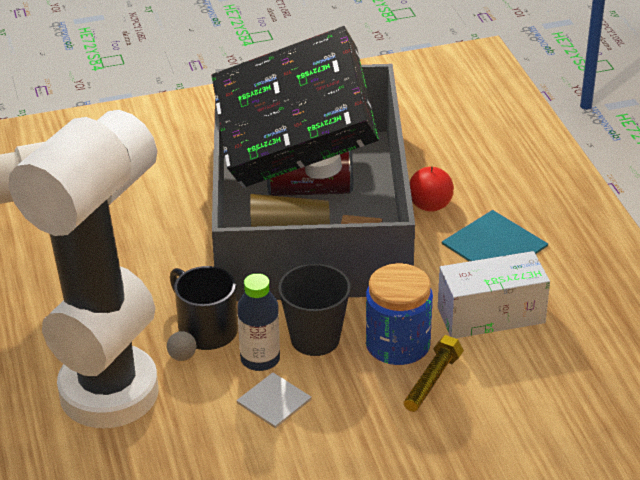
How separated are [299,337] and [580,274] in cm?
40.8

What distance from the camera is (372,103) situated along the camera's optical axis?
2281mm

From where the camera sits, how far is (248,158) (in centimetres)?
207.1

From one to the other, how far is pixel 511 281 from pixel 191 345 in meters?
0.413

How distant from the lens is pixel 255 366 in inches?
75.40

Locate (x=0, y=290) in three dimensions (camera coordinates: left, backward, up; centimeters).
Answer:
(42.8, -204.4, -6.8)

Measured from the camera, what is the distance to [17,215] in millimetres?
2169

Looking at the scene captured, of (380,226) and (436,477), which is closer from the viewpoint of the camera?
(436,477)

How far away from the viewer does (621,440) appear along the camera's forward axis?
5.976 ft

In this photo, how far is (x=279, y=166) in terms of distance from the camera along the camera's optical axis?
6.865 feet

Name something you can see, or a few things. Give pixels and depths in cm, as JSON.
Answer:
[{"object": "jar", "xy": [399, 314], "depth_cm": 186.6}, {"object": "tile", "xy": [274, 400], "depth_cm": 187.2}]

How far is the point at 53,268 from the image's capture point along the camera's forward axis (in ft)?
6.818

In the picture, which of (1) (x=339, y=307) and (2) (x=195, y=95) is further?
(2) (x=195, y=95)

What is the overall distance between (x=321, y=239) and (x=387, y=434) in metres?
0.278

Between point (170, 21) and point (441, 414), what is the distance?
2204mm

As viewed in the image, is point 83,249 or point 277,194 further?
point 277,194

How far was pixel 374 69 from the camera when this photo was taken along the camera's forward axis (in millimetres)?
2243

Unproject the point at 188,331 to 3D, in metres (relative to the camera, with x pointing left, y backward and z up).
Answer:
(0.167, -1.939, -0.116)
